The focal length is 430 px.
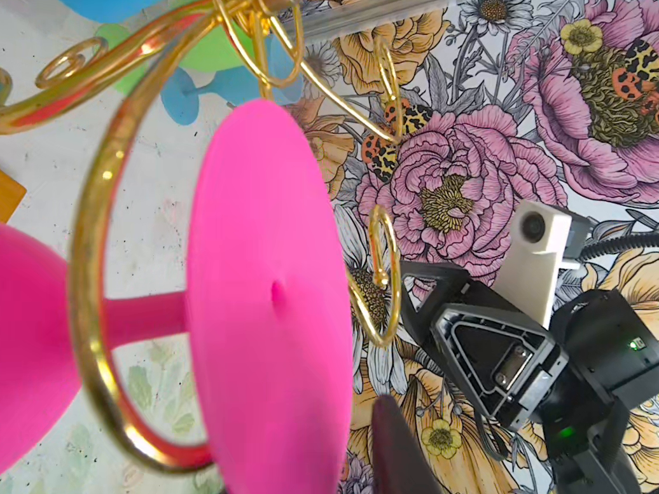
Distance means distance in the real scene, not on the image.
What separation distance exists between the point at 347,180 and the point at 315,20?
0.322 metres

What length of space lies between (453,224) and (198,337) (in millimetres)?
763

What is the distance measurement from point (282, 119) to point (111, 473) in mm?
479

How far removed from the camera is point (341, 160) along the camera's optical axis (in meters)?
0.858

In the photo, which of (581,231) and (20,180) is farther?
(20,180)

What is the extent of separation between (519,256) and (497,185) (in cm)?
44.1

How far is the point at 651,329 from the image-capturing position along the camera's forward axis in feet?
2.215

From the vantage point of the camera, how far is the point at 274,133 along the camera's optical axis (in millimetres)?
92

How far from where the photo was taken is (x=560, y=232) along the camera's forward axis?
31.0 cm

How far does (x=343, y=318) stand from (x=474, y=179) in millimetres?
703

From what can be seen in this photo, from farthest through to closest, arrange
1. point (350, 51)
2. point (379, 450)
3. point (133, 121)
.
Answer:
point (350, 51)
point (379, 450)
point (133, 121)

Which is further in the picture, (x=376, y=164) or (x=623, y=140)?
(x=376, y=164)

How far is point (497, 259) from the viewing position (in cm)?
75.3

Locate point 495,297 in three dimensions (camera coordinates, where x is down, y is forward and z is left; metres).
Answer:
(0.034, 0.333, -0.127)

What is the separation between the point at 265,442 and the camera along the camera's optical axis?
0.074 meters

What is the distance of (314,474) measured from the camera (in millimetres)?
87

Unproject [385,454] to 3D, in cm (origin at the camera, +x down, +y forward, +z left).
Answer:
(3.4, 8.3, -1.0)

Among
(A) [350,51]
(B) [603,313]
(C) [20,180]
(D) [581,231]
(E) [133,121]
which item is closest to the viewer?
(E) [133,121]

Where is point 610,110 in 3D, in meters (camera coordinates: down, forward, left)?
(-0.213, 0.677, -0.464)

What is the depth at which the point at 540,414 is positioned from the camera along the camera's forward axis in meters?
0.385

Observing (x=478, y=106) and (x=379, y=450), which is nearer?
(x=379, y=450)

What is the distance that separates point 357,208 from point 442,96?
0.259 meters

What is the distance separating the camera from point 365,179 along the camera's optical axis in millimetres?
841
